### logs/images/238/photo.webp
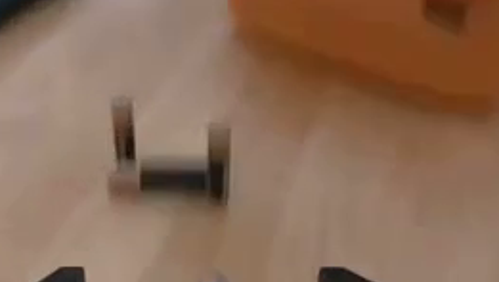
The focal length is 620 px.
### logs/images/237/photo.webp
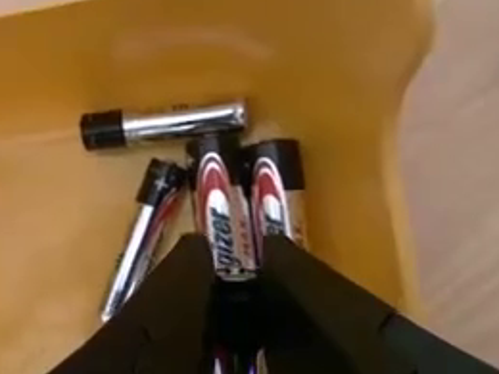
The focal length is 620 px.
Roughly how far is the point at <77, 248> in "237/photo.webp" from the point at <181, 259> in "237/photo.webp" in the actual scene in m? The distance is about 0.077 m.
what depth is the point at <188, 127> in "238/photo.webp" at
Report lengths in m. About 0.353 m from the camera.
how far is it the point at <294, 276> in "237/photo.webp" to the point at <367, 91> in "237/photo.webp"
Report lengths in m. Roughly 0.047 m.
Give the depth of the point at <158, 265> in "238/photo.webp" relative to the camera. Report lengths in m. I'd say 0.272 m.
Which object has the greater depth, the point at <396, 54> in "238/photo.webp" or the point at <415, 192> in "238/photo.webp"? My answer is the point at <396, 54> in "238/photo.webp".
